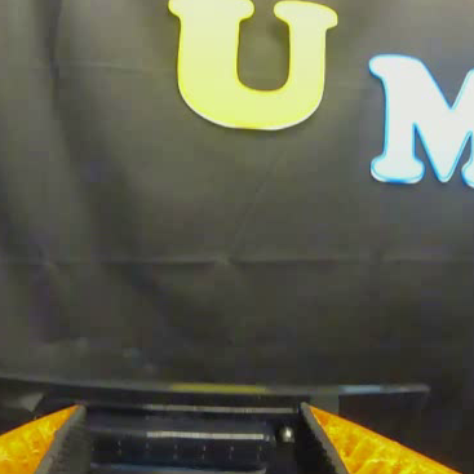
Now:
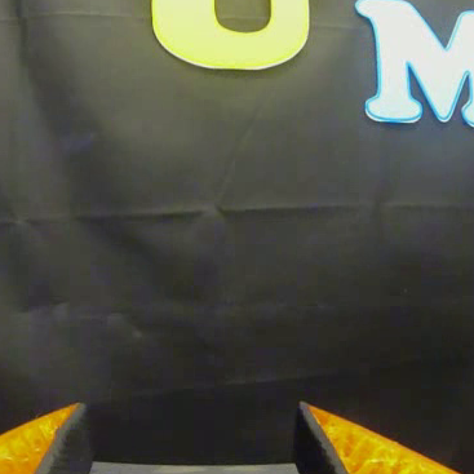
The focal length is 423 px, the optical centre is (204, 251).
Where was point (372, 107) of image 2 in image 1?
[377, 168]
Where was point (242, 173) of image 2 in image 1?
[254, 226]
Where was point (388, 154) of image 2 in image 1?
[389, 212]
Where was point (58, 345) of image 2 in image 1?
[76, 375]
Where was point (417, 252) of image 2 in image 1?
[411, 301]
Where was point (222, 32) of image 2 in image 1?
[243, 91]
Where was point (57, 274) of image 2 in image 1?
[80, 312]
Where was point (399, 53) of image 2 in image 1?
[407, 114]
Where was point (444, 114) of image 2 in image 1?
[445, 174]
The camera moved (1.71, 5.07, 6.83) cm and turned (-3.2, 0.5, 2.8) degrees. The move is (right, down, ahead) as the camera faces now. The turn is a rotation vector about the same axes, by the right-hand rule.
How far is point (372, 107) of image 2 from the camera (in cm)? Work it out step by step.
Same point in image 1: (377, 168)
Lens distortion: too large to triangulate
Estimated depth ≈ 68.1 cm
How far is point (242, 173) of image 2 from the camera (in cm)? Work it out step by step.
Same point in image 1: (254, 226)
Lens distortion: too large to triangulate
Estimated depth ≈ 69.3 cm
